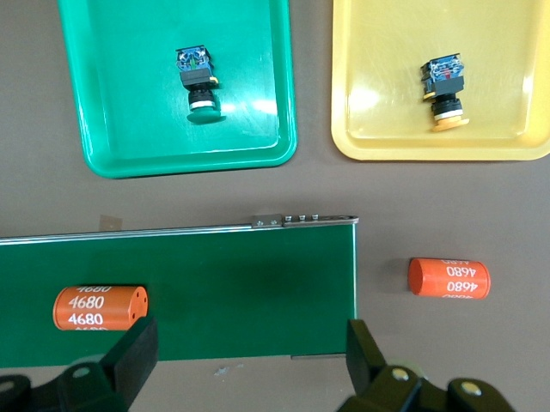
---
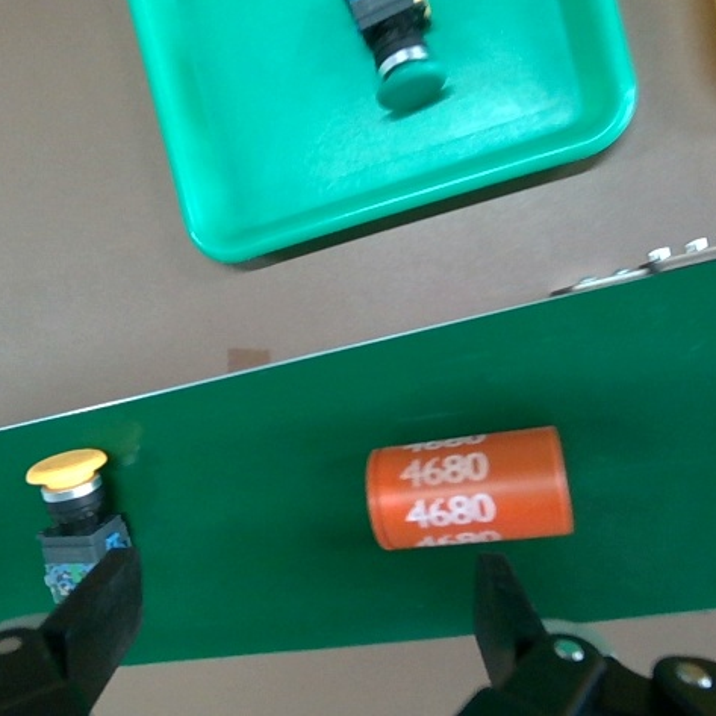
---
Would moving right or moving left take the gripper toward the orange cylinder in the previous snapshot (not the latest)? Left
